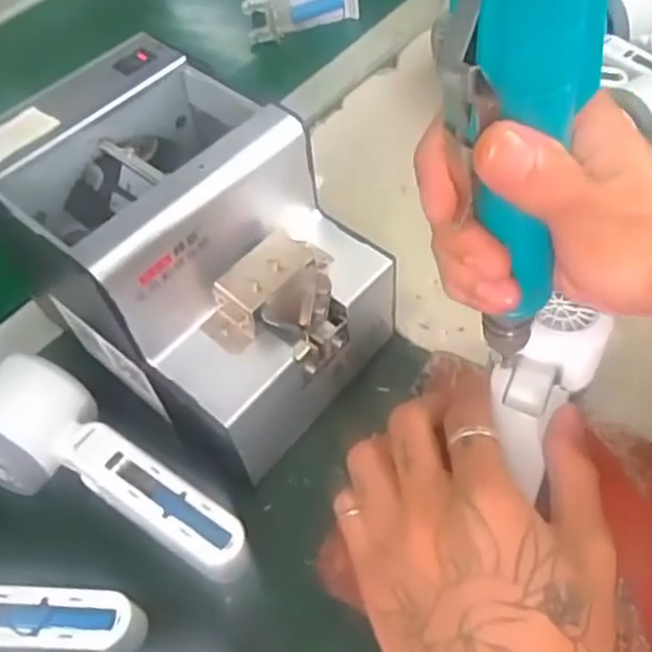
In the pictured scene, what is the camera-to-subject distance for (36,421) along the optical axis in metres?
0.37

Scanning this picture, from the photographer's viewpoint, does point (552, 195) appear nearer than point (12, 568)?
Yes

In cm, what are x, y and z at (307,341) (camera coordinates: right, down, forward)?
(-0.8, 0.6, 34.5)

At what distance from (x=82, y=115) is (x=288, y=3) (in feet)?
1.03

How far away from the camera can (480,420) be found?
0.976 feet

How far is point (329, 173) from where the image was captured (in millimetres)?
507

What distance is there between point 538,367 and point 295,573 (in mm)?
161

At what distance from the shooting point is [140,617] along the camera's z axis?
354 mm

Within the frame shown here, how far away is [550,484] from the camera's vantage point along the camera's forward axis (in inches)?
11.72

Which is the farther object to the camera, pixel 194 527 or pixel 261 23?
pixel 261 23

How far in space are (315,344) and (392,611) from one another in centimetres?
12.5

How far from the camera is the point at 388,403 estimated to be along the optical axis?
40.4 centimetres

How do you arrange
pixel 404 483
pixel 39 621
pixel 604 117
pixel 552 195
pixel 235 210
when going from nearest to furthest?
pixel 552 195, pixel 604 117, pixel 404 483, pixel 39 621, pixel 235 210

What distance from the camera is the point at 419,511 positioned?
281 mm

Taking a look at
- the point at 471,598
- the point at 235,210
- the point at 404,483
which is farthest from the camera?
the point at 235,210

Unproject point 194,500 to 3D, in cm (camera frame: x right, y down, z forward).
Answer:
(-6.0, 8.1, 34.6)

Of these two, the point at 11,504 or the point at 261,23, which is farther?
the point at 261,23

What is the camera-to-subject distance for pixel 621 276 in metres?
0.24

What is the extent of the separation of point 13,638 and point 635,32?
1.799 feet

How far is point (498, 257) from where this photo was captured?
0.25 metres

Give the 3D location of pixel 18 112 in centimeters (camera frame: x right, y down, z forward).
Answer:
(-14.7, -10.4, 34.3)

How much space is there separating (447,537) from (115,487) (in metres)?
0.17

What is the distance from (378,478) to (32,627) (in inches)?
6.34
